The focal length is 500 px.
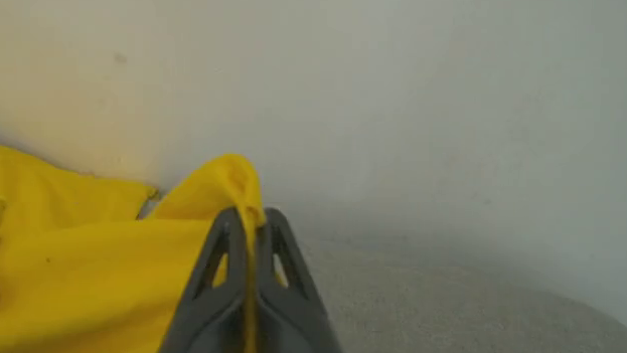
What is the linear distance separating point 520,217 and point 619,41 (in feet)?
0.566

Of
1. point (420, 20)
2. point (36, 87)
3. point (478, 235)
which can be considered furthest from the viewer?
point (478, 235)

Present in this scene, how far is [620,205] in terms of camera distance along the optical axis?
1.408 ft

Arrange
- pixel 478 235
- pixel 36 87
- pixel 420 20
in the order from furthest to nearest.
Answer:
pixel 478 235
pixel 36 87
pixel 420 20

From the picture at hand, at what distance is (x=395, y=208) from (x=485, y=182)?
0.257 ft

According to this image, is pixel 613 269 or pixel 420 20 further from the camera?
pixel 613 269

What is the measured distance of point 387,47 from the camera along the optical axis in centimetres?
33.8

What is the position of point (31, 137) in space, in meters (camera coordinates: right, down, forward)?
(-0.259, -0.036, 0.426)

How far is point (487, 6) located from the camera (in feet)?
1.027

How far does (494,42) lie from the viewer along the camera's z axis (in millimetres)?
330

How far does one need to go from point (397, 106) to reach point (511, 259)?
0.710 ft

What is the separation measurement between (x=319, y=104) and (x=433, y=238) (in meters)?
0.186

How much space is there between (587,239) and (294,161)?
0.869ft

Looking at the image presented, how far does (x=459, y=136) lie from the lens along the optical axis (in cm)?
39.1

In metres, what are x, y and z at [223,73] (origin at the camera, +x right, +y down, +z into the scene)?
(-0.067, -0.076, 0.362)

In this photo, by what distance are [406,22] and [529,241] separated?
25.4 cm

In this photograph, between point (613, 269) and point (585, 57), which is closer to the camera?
point (585, 57)

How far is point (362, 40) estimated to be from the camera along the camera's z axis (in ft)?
1.098

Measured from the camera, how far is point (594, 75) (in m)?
0.343

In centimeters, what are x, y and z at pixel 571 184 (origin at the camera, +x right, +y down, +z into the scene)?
(20.1, 0.6, 41.8)

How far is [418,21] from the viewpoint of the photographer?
1.058 ft

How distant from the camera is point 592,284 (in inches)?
19.95

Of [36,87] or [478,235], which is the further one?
[478,235]
